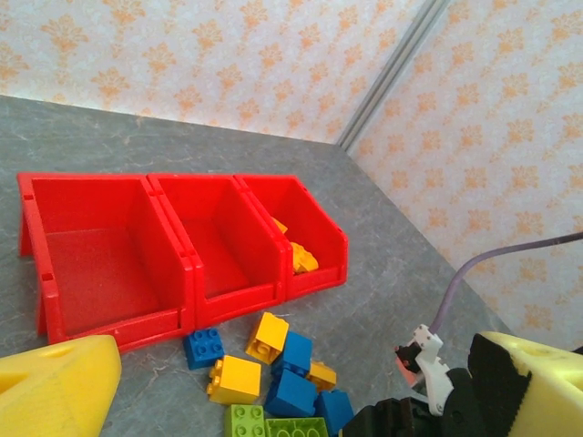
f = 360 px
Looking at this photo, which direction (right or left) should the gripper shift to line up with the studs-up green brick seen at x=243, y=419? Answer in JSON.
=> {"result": "left"}
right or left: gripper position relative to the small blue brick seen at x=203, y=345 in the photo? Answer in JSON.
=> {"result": "right"}
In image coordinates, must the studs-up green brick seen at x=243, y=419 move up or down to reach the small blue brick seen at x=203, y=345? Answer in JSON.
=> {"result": "up"}
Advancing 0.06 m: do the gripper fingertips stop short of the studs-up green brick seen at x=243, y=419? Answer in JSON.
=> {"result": true}
